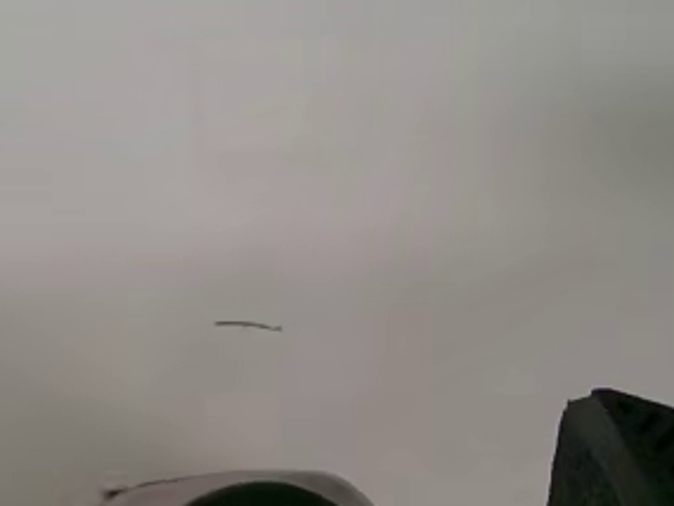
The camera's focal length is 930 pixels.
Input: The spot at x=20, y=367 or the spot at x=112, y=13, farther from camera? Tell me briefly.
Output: The spot at x=112, y=13, I'd say.
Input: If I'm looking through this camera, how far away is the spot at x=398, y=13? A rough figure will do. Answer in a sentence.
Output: Its depth is about 40cm.
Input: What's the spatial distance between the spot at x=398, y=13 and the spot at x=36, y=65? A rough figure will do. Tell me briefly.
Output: About 15cm apart.
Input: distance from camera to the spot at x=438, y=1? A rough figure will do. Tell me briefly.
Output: Maybe 40cm.
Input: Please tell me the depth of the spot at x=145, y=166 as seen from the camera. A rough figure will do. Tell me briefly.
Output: Maybe 34cm.
